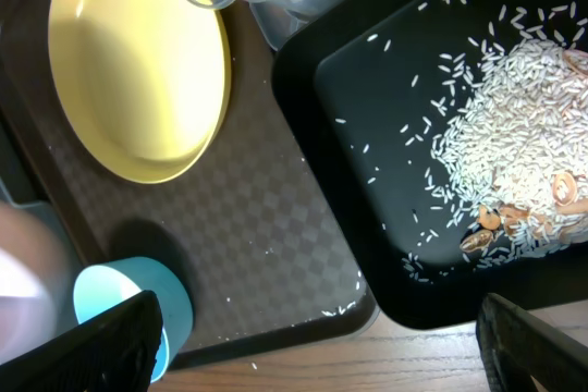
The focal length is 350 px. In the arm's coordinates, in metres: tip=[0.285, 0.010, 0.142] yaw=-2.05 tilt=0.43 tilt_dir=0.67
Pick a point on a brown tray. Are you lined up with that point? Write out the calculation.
Brown tray: pixel (234, 223)
Where the gripper would land: (406, 192)
Gap right in the picture ≈ -0.138 m
Gap up in the picture ≈ -0.042 m
Picture right, in the arm's axes = (cos(yaw), sin(yaw)) = (cos(-2.05), sin(-2.05)) = (-0.461, -0.887)
Picture up, in the arm's axes = (-sin(yaw), cos(yaw)) = (0.887, -0.461)
Move = gap right × picture right + gap up × picture up = -0.138 × (-0.461, -0.887) + (-0.042) × (0.887, -0.461) = (0.026, 0.142) m
New position = tip + move = (0.285, 0.010) + (0.026, 0.142) = (0.311, 0.152) m
Distance to move = √(0.026² + 0.142²) = 0.144 m
Lined up (within 0.02 m)? 0.144 ≥ 0.02, so no
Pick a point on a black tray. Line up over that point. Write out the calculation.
Black tray: pixel (341, 80)
Where the gripper would land: (406, 192)
Gap right in the picture ≈ -0.046 m
Gap up in the picture ≈ 0.072 m
Picture right, in the arm's axes = (cos(yaw), sin(yaw)) = (cos(-2.05), sin(-2.05)) = (-0.461, -0.887)
Picture up, in the arm's axes = (-sin(yaw), cos(yaw)) = (0.887, -0.461)
Move = gap right × picture right + gap up × picture up = -0.046 × (-0.461, -0.887) + 0.072 × (0.887, -0.461) = (0.085, 0.008) m
New position = tip + move = (0.285, 0.010) + (0.085, 0.008) = (0.370, 0.018) m
Distance to move = √(0.085² + 0.008²) = 0.085 m
Lined up before the move (within 0.02 m)? 0.085 ≥ 0.02, so no
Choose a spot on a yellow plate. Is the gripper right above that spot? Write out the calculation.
Yellow plate: pixel (139, 63)
Where the gripper would land: (406, 192)
Gap right in the picture ≈ -0.221 m
Gap up in the picture ≈ 0.088 m
Picture right, in the arm's axes = (cos(yaw), sin(yaw)) = (cos(-2.05), sin(-2.05)) = (-0.461, -0.887)
Picture up, in the arm's axes = (-sin(yaw), cos(yaw)) = (0.887, -0.461)
Move = gap right × picture right + gap up × picture up = -0.221 × (-0.461, -0.887) + 0.088 × (0.887, -0.461) = (0.180, 0.155) m
New position = tip + move = (0.285, 0.010) + (0.180, 0.155) = (0.465, 0.165) m
Distance to move = √(0.180² + 0.155²) = 0.238 m
Lined up (within 0.02 m)? 0.238 ≥ 0.02, so no
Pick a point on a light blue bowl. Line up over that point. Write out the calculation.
Light blue bowl: pixel (113, 281)
Where the gripper would land: (406, 192)
Gap right in the picture ≈ -0.244 m
Gap up in the picture ≈ -0.100 m
Picture right, in the arm's axes = (cos(yaw), sin(yaw)) = (cos(-2.05), sin(-2.05)) = (-0.461, -0.887)
Picture up, in the arm's axes = (-sin(yaw), cos(yaw)) = (0.887, -0.461)
Move = gap right × picture right + gap up × picture up = -0.244 × (-0.461, -0.887) + (-0.100) × (0.887, -0.461) = (0.024, 0.263) m
New position = tip + move = (0.285, 0.010) + (0.024, 0.263) = (0.309, 0.273) m
Distance to move = √(0.024² + 0.263²) = 0.264 m
Lined up before the move (within 0.02 m)? 0.264 ≥ 0.02, so no
